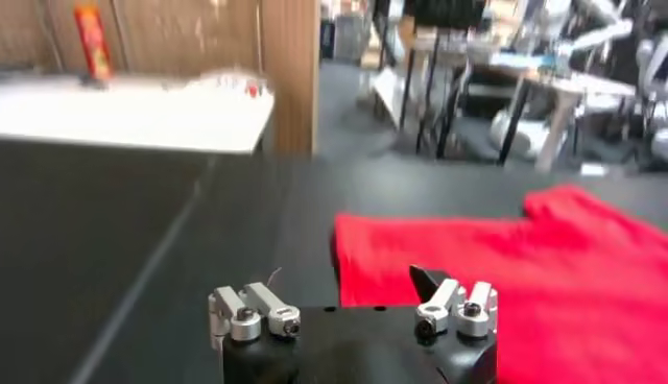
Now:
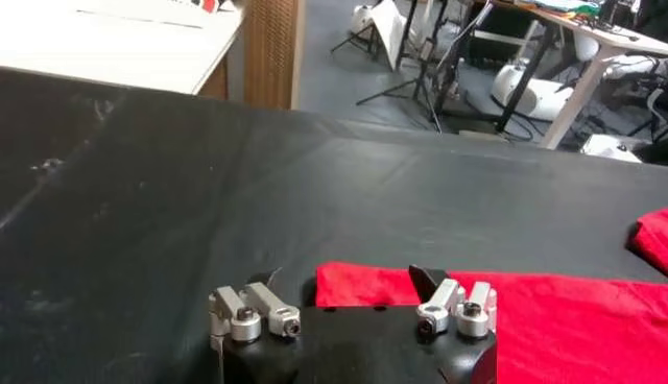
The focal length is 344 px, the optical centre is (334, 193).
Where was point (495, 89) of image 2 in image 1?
[492, 135]
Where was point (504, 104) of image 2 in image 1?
[500, 148]
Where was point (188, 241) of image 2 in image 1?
[270, 217]
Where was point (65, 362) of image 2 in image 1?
[230, 255]
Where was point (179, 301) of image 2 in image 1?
[271, 238]
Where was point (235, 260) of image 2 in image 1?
[294, 223]
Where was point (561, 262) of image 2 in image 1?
[474, 221]
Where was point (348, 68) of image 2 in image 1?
[357, 130]
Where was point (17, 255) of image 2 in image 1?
[196, 223]
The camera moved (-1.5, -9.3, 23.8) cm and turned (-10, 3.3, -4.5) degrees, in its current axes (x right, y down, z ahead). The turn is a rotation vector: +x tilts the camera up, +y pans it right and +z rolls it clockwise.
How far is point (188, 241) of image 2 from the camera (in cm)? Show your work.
In image 1: (270, 217)
Lens distortion: small
Corrected for the turn = (270, 217) rotated by (10, -3.3, 4.5) degrees = (250, 151)
Disparity in y = 151 - 241 = -90 px
Pixels from centre = 151 - 193 = -42 px
Depth = (focal length × move down - pixels from centre × move ahead) / disparity = (344 × (-9.3) - (-42) × 23.8) / (-90) = (-3199.2 - (-999.6)) / (-90) = -2199.6 / (-90) = 24.4 cm
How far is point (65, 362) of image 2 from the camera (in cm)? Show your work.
In image 1: (230, 255)
Lens distortion: small
Corrected for the turn = (230, 255) rotated by (10, -3.3, 4.5) degrees = (207, 186)
Disparity in y = 186 - 362 = -176 px
Pixels from centre = 186 - 193 = -7 px
Depth = (focal length × move down - pixels from centre × move ahead) / disparity = (344 × (-9.3) - (-7) × 23.8) / (-176) = (-3199.2 - (-166.6)) / (-176) = -3032.6 / (-176) = 17.2 cm
